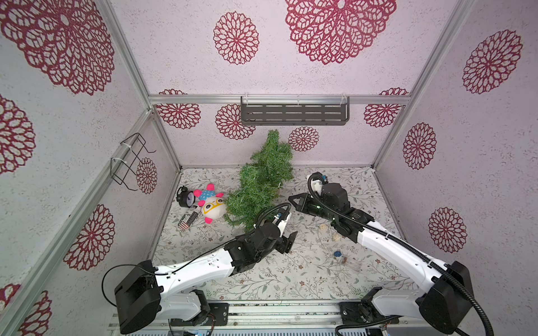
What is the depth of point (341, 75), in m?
0.89
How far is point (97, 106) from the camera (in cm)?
68.2
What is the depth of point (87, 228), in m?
0.65
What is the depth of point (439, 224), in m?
0.83
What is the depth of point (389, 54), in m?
0.82
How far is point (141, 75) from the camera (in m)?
0.87
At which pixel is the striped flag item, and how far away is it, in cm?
(186, 222), 96.5 cm
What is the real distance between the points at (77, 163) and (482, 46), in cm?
129.8
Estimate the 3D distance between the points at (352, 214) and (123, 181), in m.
0.77
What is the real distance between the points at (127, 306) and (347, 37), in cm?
105.7
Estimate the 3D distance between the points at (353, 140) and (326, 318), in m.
0.87
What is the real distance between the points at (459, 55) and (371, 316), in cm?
93.8
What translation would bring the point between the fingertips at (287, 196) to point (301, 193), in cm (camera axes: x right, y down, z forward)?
4.2, -1.3, -5.0
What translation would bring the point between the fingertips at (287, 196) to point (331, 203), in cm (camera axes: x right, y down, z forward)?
11.1, 1.1, -16.8
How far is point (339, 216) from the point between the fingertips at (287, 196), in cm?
22.1
